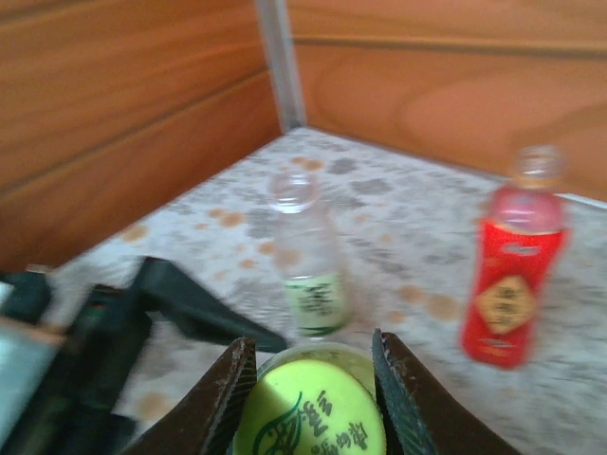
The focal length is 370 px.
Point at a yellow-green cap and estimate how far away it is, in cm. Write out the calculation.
Location: (308, 412)
Opposite edges: (244, 407), (377, 407)
Apparent size = 377 - 244 = 133 px
Actual size ~ 2.8 cm
Distance from the camera = focal length * actual size / apparent size = 370 * 2.8 / 133 = 7.8 cm
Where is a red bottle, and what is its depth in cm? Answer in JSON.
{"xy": [512, 280], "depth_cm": 27.4}
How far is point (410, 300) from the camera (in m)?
0.433
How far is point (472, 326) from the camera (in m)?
0.332
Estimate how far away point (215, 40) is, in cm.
71.4
